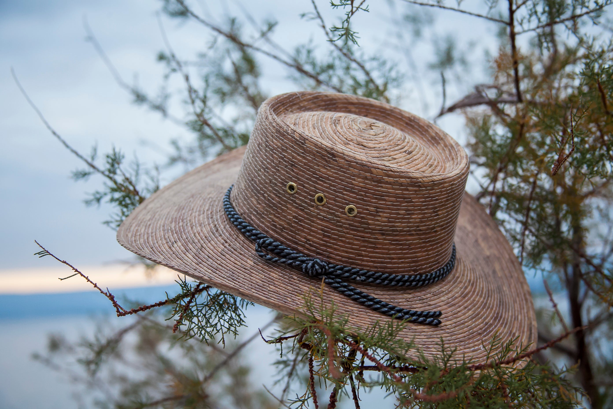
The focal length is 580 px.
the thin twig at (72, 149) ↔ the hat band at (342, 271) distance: 36 centimetres.
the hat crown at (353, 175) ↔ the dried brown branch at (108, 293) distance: 21 centimetres.
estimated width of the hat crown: 18 centimetres.
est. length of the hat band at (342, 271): 19 centimetres.
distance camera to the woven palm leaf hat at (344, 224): 47 centimetres.
